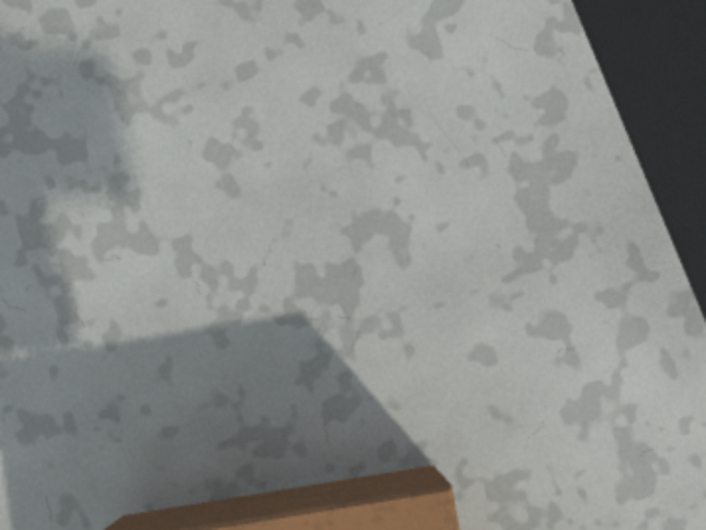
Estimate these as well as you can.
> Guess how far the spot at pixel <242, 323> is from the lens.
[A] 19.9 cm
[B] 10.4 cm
[A]
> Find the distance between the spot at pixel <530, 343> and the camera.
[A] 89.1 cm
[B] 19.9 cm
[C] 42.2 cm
[B]
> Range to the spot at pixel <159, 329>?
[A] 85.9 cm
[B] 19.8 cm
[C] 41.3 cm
[B]
